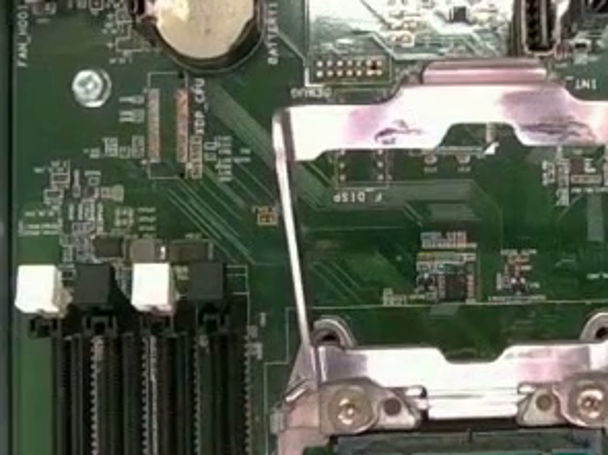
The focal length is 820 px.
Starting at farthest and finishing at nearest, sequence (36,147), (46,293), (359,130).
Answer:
(36,147), (46,293), (359,130)

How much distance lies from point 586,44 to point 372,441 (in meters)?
0.09

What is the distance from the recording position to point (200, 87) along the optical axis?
0.558 feet

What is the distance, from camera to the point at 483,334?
0.16m

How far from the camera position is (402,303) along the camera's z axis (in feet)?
0.53

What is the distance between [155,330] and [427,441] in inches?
2.22

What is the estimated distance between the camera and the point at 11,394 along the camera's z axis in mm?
171

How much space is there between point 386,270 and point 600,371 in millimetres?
47

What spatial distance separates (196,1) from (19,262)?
63mm

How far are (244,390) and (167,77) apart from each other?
6.5 cm

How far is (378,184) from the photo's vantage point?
0.17m

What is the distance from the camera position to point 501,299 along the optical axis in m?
0.16

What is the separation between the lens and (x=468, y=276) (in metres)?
0.16

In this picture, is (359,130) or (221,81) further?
(221,81)

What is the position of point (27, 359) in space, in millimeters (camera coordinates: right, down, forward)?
(-53, 26, 170)

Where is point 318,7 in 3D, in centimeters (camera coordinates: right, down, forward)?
(0.3, -4.5, 16.8)

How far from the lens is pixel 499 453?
0.504ft

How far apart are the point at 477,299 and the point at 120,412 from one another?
2.89 inches

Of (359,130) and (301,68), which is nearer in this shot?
(359,130)

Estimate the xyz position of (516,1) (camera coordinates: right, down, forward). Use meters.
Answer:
(0.042, -0.045, 0.160)

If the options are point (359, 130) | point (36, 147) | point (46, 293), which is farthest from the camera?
point (36, 147)

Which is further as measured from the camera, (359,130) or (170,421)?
(170,421)

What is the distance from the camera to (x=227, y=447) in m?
0.16
